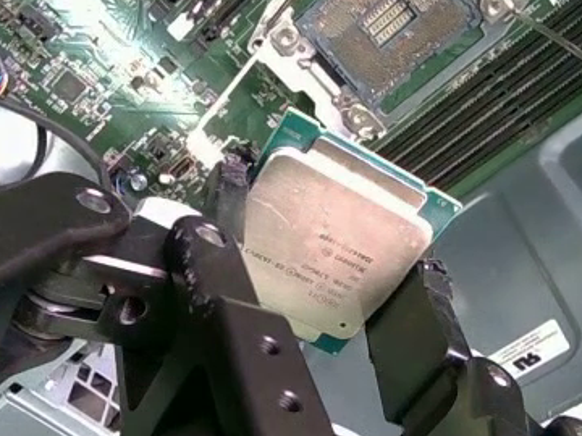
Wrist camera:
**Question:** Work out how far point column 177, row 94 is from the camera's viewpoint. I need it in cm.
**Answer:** 29.1

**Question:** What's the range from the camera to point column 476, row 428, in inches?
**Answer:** 4.0

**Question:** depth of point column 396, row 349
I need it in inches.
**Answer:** 5.6

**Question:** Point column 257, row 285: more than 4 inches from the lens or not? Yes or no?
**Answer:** yes

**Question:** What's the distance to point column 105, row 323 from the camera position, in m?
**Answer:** 0.106

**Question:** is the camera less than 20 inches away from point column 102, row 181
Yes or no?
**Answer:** yes

